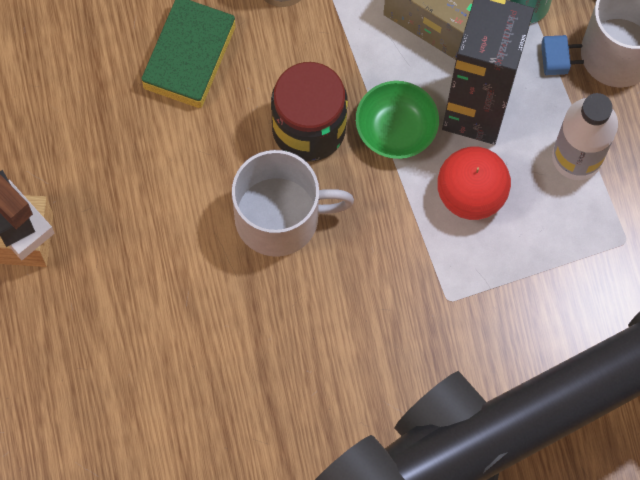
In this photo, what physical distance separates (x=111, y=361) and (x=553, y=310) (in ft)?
1.53

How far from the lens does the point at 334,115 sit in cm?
193.6

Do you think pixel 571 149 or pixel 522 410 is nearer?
pixel 522 410

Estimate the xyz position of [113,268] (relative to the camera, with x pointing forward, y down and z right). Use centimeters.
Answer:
(198.8, 3.0, -21.8)

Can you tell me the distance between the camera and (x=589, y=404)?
1743 mm

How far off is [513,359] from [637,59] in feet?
1.12

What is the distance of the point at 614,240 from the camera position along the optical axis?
2002 millimetres

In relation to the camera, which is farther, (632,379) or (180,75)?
(180,75)

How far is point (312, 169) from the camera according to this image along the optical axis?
193.6 centimetres

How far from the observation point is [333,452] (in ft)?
6.33

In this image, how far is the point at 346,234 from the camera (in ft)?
6.57

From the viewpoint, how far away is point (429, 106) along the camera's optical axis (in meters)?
2.03

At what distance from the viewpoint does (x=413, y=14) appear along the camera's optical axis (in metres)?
2.03

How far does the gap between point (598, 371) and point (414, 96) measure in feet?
1.40

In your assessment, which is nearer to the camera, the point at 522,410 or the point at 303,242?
the point at 522,410

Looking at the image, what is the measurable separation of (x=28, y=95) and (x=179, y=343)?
1.070ft

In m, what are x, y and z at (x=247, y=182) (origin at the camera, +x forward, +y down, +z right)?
(1.988, -0.061, -0.077)

